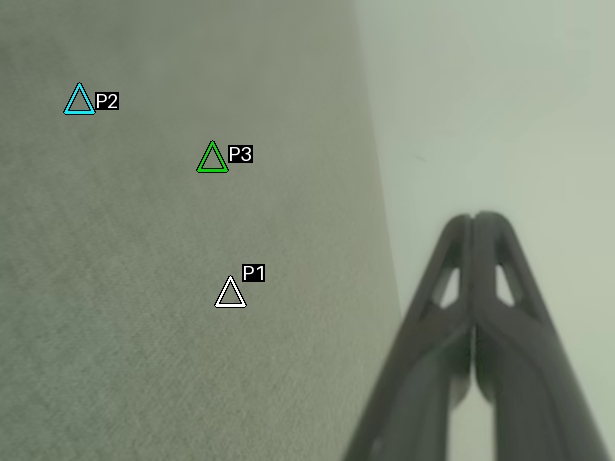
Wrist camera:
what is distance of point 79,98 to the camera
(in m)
Roughly 0.192 m from the viewpoint.

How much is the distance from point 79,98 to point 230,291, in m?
It's about 0.105 m.

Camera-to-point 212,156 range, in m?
Roughly 0.255 m.

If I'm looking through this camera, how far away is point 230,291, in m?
It's roughly 0.266 m from the lens.

